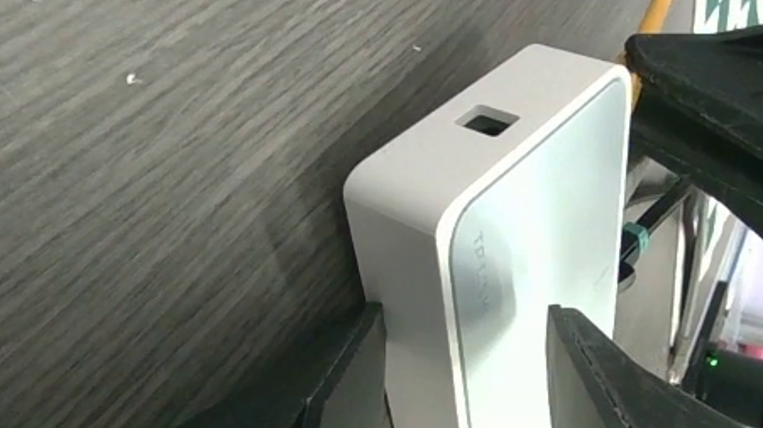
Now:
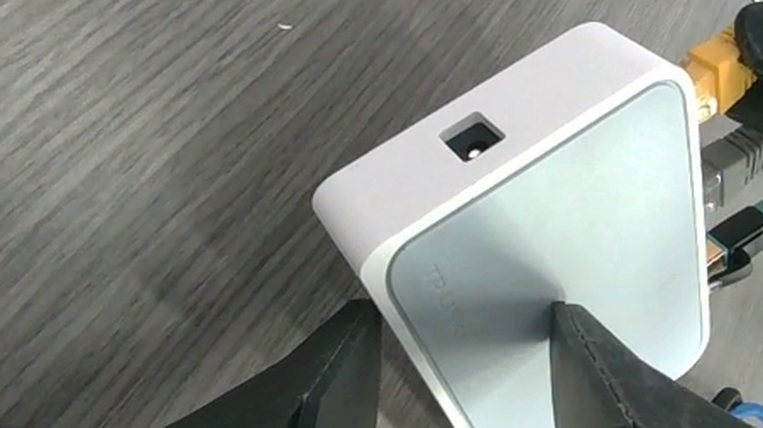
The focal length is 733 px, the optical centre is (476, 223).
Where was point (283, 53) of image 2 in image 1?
[410, 72]
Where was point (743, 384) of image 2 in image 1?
hidden
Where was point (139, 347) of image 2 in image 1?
[259, 337]
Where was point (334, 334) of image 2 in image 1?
on the gripper
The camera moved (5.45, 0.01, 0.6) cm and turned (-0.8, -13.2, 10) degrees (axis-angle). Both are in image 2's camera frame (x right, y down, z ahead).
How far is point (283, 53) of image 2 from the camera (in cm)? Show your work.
In image 1: (410, 72)
Lens distortion: small
Without the rotation = (410, 72) rotated by (0.8, 13.2, -10) degrees = (552, 60)
Disparity in x = 552 - 283 = 269 px
Pixels from centre = 552 - 476 = 76 px
Depth = (focal length * move right - pixels from centre * move ahead) / disparity = (733 * 5.45 - 76 * 0.6) / 269 = (3994.85 - 45.6) / 269 = 3949.25 / 269 = 14.7 cm
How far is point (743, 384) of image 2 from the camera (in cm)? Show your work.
In image 1: hidden, so can't triangulate
Depth: about 39.6 cm
